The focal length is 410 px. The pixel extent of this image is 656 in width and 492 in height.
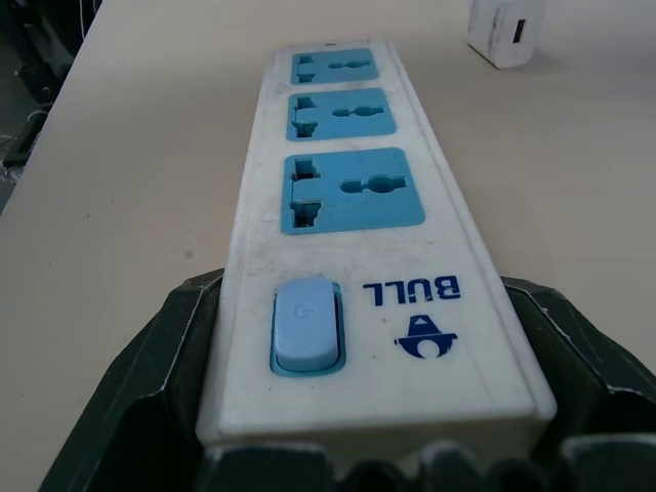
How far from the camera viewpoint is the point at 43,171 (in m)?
0.187

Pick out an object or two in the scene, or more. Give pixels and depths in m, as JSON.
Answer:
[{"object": "power strip", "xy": [354, 224], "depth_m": 0.086}]

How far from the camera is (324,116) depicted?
12.3 centimetres

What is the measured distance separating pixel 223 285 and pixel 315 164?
0.042 meters

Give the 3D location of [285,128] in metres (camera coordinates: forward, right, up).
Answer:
(0.120, -0.011, 0.035)

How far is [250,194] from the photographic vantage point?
9.9 cm

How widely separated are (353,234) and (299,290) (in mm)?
20

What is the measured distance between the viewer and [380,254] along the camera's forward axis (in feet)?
0.260

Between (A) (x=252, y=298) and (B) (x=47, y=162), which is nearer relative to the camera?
(A) (x=252, y=298)

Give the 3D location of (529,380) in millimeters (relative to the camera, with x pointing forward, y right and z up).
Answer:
(62, 32, -21)

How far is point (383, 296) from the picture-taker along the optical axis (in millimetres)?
72

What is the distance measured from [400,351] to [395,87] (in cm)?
9.9

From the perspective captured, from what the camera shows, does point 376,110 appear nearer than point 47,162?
Yes

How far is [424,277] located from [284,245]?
2.9cm

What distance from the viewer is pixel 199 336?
0.225 feet

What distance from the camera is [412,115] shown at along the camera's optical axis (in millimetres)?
121

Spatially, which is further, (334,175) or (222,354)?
(334,175)

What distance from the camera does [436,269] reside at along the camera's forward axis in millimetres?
76
